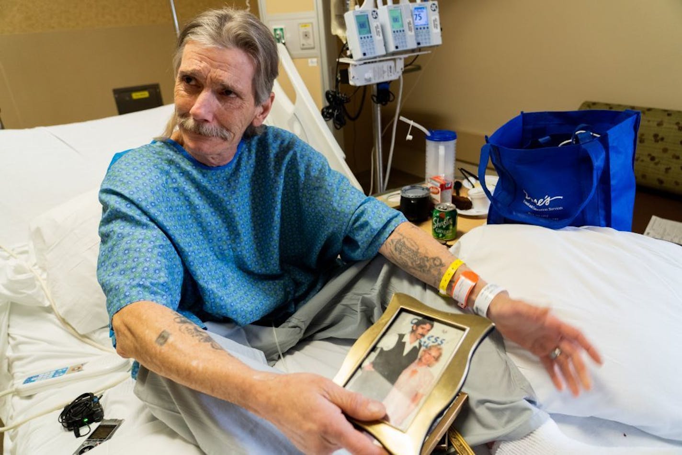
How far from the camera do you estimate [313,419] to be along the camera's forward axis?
2.01 ft

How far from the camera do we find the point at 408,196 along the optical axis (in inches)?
59.6

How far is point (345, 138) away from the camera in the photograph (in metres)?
3.50

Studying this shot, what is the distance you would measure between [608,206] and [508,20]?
173cm

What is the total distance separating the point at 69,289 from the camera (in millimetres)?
1293

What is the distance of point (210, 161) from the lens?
1.05 meters

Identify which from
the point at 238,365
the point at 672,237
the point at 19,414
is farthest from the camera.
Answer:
the point at 672,237

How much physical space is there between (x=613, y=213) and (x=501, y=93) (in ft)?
5.42

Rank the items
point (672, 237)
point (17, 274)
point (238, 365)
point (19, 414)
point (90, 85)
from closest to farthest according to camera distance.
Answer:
point (238, 365) < point (19, 414) < point (17, 274) < point (672, 237) < point (90, 85)

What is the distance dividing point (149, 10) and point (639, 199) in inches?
104

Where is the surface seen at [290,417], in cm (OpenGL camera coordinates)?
(-7, -28, -64)

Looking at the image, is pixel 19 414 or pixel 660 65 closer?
pixel 19 414

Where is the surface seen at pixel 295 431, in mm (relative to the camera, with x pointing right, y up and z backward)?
(-68, -304, -640)

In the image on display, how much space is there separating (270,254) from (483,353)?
23.0 inches

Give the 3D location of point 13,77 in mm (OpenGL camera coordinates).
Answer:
(-1550, 709, -2029)

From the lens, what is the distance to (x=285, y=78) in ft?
8.30

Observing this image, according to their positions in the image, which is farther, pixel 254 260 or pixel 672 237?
pixel 672 237

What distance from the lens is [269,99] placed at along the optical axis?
3.85 ft

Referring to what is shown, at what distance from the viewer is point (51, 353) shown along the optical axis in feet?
4.03

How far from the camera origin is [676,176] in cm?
183

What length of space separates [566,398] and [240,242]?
779mm

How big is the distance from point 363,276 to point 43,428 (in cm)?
84

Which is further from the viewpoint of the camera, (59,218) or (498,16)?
(498,16)
